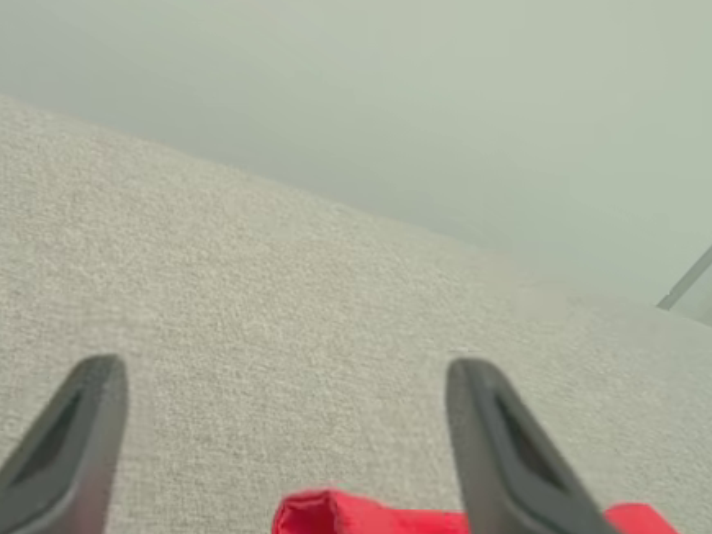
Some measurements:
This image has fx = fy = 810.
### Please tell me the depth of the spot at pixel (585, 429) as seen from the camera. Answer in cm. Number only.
39.1

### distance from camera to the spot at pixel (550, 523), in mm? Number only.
78

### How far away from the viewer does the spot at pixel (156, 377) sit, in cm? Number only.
26.9

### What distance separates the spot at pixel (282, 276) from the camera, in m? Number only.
0.373

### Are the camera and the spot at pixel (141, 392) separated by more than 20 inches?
no

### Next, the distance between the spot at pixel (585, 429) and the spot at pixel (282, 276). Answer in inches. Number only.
6.4

